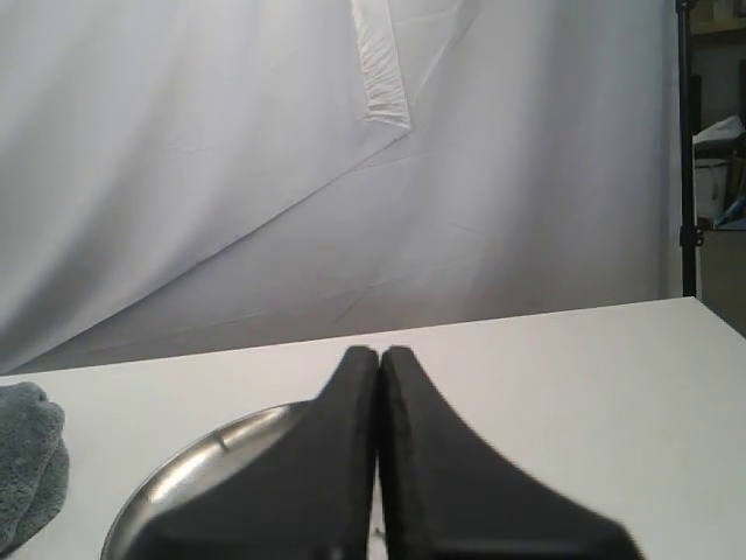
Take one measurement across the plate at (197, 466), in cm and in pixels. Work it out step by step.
Actual size ≈ 18.3 cm
Edges: (106, 537), (288, 404)
Apparent size = √((288 - 106)² + (537 - 404)²) = 225 px
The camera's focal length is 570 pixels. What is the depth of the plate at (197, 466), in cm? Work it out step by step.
Distance from the camera = focal length · actual size / apparent size = 570 · 18.3 / 225 = 46.4 cm
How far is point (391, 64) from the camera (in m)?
1.059
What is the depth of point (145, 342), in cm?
125.9
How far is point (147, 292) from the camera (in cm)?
121.6
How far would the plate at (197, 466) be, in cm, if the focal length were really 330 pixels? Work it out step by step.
Distance from the camera = focal length · actual size / apparent size = 330 · 18.3 / 225 = 26.8 cm
